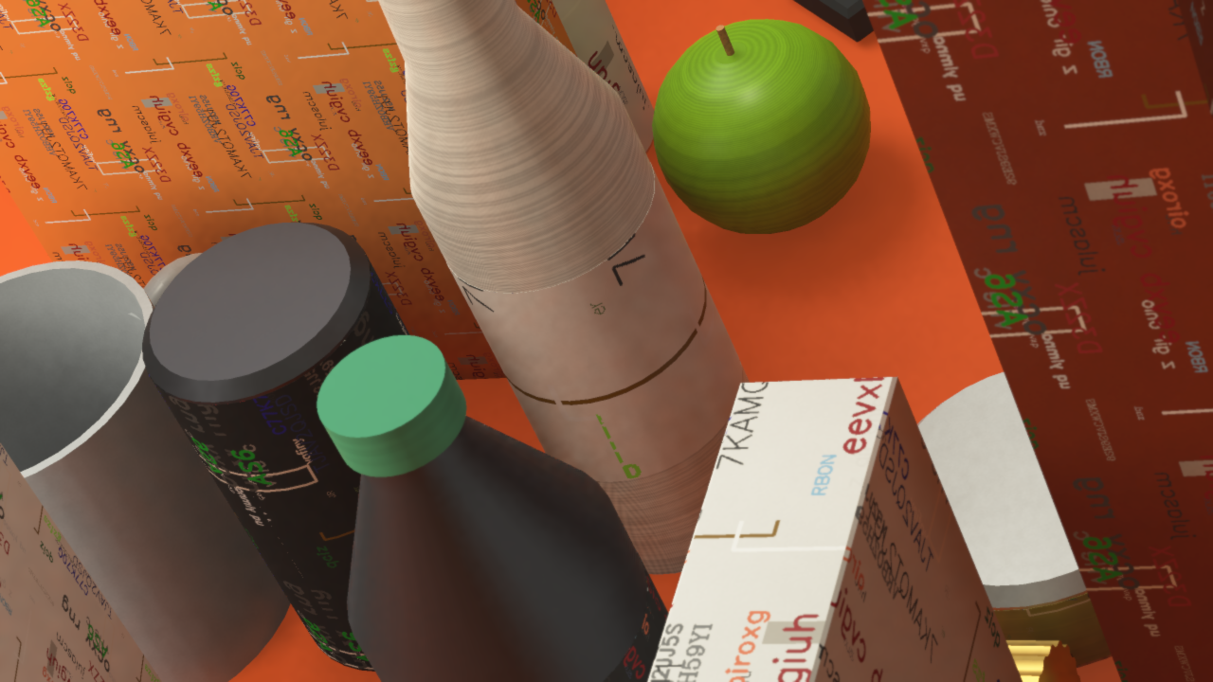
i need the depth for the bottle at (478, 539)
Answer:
75.9 centimeters
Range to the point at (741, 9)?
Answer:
113.7 centimeters
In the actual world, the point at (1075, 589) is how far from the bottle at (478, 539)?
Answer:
18.6 centimeters
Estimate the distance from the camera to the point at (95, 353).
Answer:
101.6 centimeters
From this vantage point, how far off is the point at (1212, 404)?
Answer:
69.3 centimeters
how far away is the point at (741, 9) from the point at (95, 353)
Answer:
25.5 centimeters
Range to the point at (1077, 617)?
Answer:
87.8 centimeters
